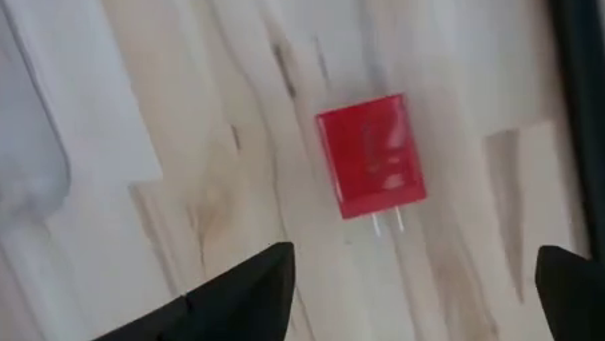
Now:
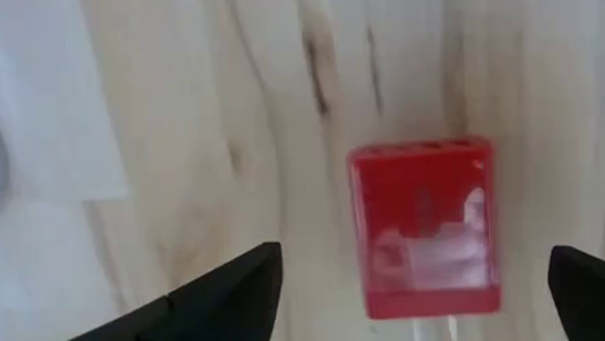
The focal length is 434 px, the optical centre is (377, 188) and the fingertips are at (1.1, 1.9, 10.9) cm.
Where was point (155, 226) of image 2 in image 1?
[184, 195]
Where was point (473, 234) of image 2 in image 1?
[401, 151]
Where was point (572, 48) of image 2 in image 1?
[440, 30]
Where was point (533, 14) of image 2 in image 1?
[413, 12]
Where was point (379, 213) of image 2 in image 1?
[340, 147]
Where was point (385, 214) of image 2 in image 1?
[343, 148]
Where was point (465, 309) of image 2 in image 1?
[405, 201]
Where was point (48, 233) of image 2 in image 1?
[103, 214]
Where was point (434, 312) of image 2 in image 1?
[385, 206]
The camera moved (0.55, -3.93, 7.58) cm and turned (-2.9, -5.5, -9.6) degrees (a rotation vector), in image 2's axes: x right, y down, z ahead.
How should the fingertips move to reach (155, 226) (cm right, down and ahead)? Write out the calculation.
In image 1: (184, 195)
Lens distortion: small
With the camera's turn undone = (184, 195) rotated by (2.9, 5.5, 9.6) degrees = (235, 145)
Shift in y = 145 - 226 = -81 px
Pixels from centre = 145 - 188 = -43 px
Depth = (focal length * move down - pixels from centre * move ahead) / shift = (434 * (-3.93) - (-43) * 7.58) / (-81) = (-1705.62 - (-325.94)) / (-81) = -1379.68 / (-81) = 17.0 cm
Right of the camera = (x - centre x) * depth / focal length = (155 - 377) * 17.0 / 434 = -8.7 cm
Down from the camera = (y - centre y) * depth / focal length = (226 - 188) * 17.0 / 434 = 1.5 cm
From the fingertips = (right, down, depth) - fingertips = (-8.7, 1.5, 17.0) - (1.1, 1.9, 10.9) = (-9.8, -0.4, 6.1) cm
Would closing now pinch that exact spot? no
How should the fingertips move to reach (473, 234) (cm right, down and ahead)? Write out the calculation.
In image 1: (401, 151)
Lens distortion: small
With the camera's turn undone = (401, 151) rotated by (2.9, 5.5, 9.6) degrees = (451, 136)
Shift in y = 136 - 234 = -98 px
Pixels from centre = 136 - 188 = -52 px
Depth = (focal length * move down - pixels from centre * move ahead) / shift = (434 * (-3.93) - (-52) * 7.58) / (-98) = (-1705.62 - (-394.16)) / (-98) = -1311.46 / (-98) = 13.4 cm
Right of the camera = (x - centre x) * depth / focal length = (473 - 377) * 13.4 / 434 = 3.0 cm
Down from the camera = (y - centre y) * depth / focal length = (234 - 188) * 13.4 / 434 = 1.4 cm
From the fingertips = (right, down, depth) - fingertips = (3.0, 1.4, 13.4) - (1.1, 1.9, 10.9) = (1.9, -0.5, 2.5) cm
Would closing now pinch that exact spot? no
